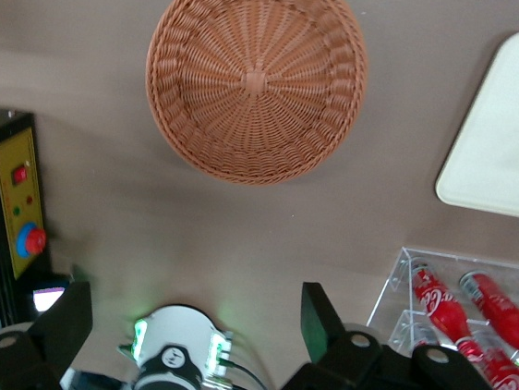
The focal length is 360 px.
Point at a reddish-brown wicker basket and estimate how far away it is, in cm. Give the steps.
Pixel: (257, 68)
Opposite edges: (147, 72), (366, 72)
Size in pixels = 366 - 147 = 219 px
Real size ~ 28.7 cm
Distance = focal length * real size / size in pixels = 360 * 28.7 / 219 = 47.2 cm
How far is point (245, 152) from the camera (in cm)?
55.8
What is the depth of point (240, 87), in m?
0.519
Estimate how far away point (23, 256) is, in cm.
58.7
